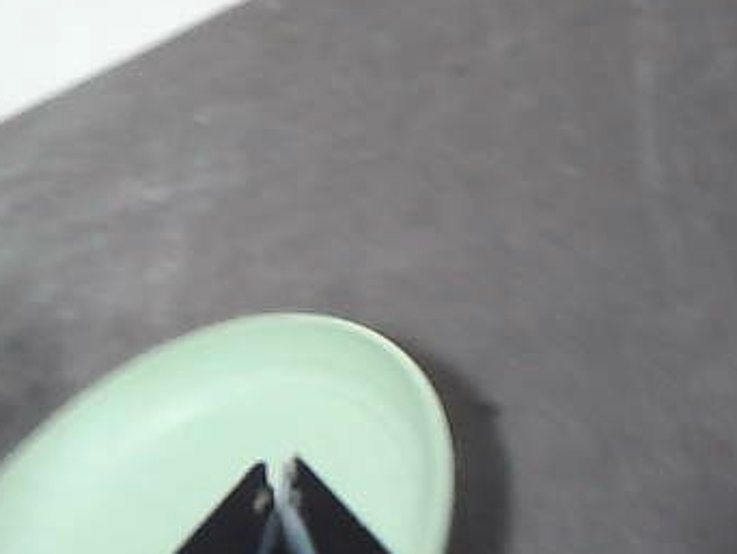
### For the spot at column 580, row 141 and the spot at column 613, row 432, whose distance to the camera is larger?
the spot at column 580, row 141

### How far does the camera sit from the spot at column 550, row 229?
approx. 36.9 cm

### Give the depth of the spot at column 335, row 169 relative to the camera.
approx. 48.5 cm

